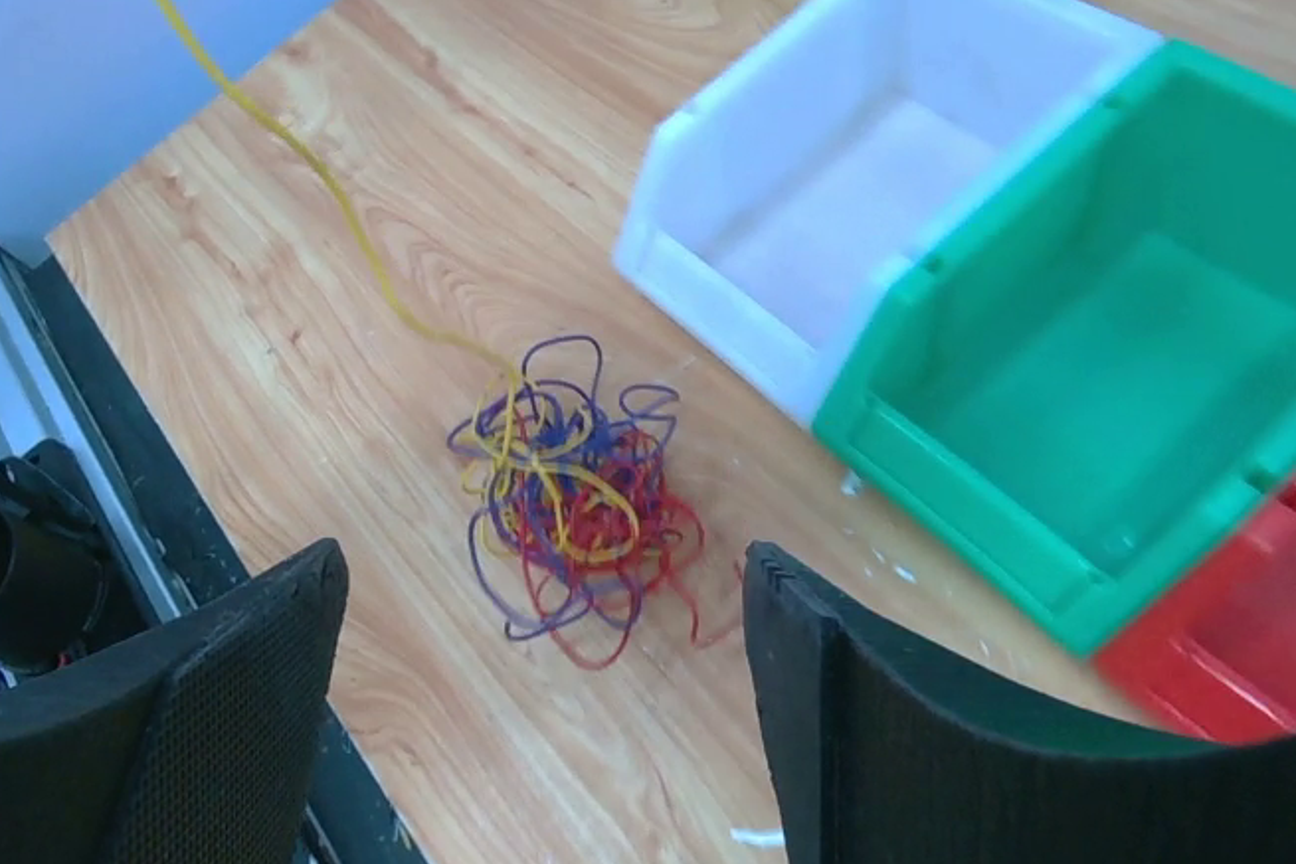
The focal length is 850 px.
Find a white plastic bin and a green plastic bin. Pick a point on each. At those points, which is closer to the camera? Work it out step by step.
White plastic bin: pixel (835, 151), depth ≈ 41.1 cm
Green plastic bin: pixel (1126, 346), depth ≈ 33.6 cm
Depths: 33.6 < 41.1
Answer: green plastic bin
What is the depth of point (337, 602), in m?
0.14
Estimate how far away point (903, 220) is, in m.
0.39
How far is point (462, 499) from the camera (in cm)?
39.1
